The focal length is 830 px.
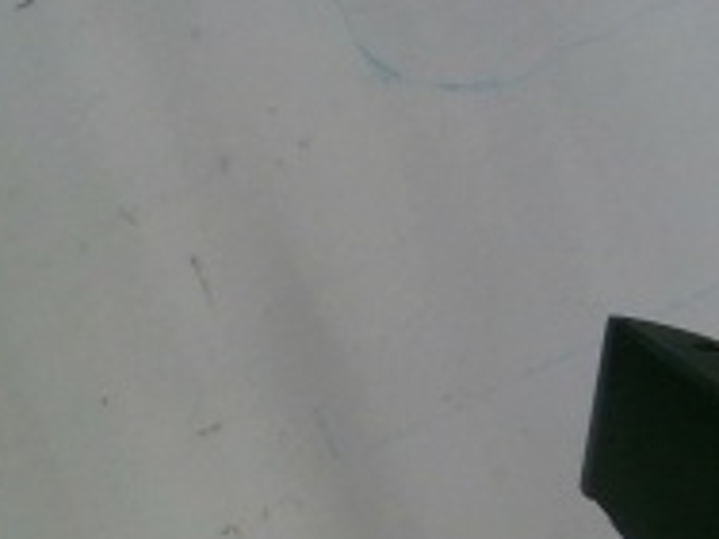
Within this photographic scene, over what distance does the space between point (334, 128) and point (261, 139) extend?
1.9 centimetres

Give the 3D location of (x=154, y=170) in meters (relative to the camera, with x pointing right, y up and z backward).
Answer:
(-0.055, 0.027, -0.218)

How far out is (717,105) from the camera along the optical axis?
0.773ft

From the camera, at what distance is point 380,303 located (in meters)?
0.222

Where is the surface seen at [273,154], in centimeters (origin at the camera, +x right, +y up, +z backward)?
(-2.3, 3.0, -22.2)

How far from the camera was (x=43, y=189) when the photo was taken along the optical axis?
0.702ft

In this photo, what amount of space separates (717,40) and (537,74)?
0.046 m

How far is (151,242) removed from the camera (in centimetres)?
21.6

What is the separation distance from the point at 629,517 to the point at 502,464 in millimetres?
125

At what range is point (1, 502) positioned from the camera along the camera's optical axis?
0.207m

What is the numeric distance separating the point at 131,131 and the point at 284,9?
5.2cm

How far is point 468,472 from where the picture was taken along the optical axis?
22.2 centimetres

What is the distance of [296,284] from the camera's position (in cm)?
22.0

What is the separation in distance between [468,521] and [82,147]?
0.466 feet

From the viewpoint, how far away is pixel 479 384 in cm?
22.4

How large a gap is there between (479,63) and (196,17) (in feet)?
0.247

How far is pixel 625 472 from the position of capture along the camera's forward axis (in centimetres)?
10.1

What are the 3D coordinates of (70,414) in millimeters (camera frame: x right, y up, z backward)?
(-77, -39, -211)
